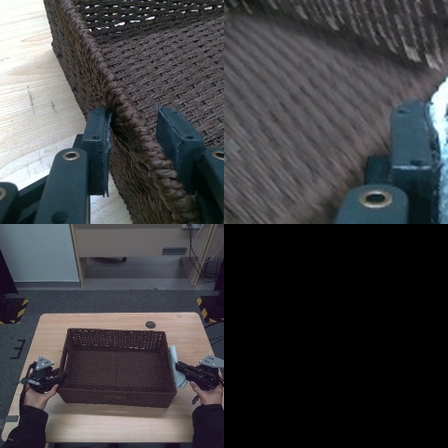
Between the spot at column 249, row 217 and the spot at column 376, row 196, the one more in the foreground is the spot at column 376, row 196.
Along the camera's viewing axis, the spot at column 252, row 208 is 27.7 centimeters out.
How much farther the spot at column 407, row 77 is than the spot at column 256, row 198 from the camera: 4.5 centimeters.
